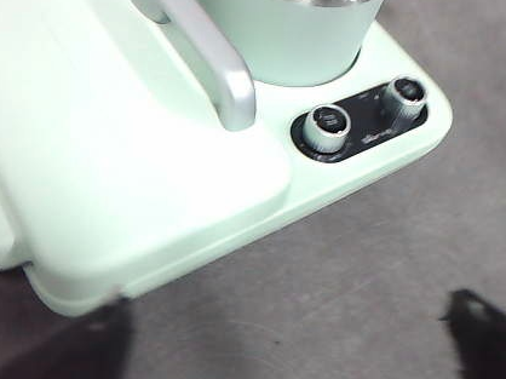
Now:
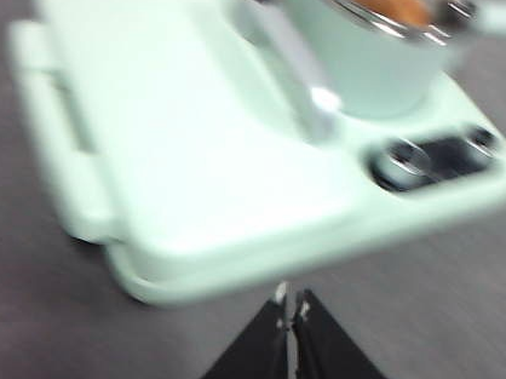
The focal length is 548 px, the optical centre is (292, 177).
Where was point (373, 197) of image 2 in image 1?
[302, 168]
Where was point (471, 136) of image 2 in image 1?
[399, 87]
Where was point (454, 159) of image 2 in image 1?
[382, 114]
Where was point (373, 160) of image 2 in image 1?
[299, 131]
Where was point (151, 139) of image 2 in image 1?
[54, 150]
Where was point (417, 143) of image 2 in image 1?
[343, 105]
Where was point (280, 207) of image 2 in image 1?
[201, 203]
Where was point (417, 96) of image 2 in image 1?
[336, 56]
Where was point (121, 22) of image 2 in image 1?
[5, 18]
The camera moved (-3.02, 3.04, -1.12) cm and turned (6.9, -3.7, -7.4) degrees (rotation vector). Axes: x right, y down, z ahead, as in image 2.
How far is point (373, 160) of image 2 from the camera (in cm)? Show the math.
In image 1: (299, 131)
Lens distortion: small
With the camera's turn undone = (299, 131) rotated by (-6.9, 3.7, 7.4) degrees = (336, 200)
Shift in y = 200 - 160 = 40 px
Pixels from centre = 200 - 177 = 23 px
Depth = (focal length * move down - pixels from centre * move ahead) / shift = (548 * 3.04 - 23 * (-1.12)) / 40 = (1665.92 - (-25.76)) / 40 = 1691.68 / 40 = 42.3 cm
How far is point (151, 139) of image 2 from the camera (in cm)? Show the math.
In image 1: (54, 150)
Lens distortion: small
With the camera's turn undone = (54, 150) rotated by (-6.9, 3.7, 7.4) degrees = (96, 188)
Shift in x = 96 - 151 = -55 px
Pixels from centre = 96 - 292 = -196 px
Depth = (focal length * move right - pixels from centre * move ahead) / shift = (548 * (-3.02) - (-196) * (-1.12)) / (-55) = (-1654.96 - 219.52) / (-55) = -1874.48 / (-55) = 34.1 cm
